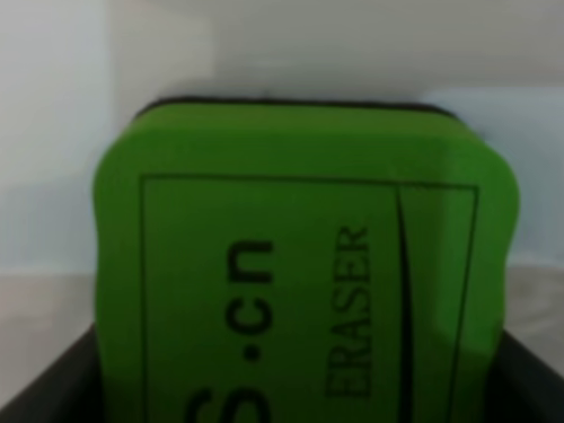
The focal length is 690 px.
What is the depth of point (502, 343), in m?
0.102
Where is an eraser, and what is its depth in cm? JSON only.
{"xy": [302, 290], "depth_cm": 9.4}
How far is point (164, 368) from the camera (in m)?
0.097
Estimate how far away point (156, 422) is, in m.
0.099
